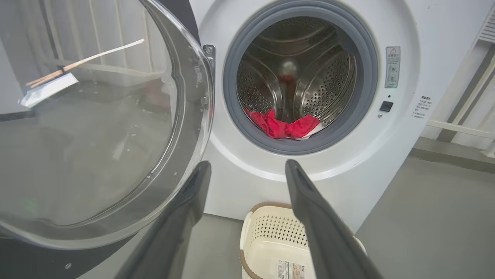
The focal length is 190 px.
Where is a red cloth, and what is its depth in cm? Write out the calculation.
Location: (279, 130)
Edges: (256, 123), (317, 124)
Apparent size = sqrt((317 - 256)^2 + (124 - 123)^2) = 61 px
Real size ≈ 16.5 cm
Distance = focal length * real size / apparent size = 190 * 16.5 / 61 = 51.4 cm
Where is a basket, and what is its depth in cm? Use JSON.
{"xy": [273, 253], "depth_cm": 54.3}
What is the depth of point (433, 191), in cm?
87.9
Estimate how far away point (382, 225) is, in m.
0.676
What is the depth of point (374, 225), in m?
0.674
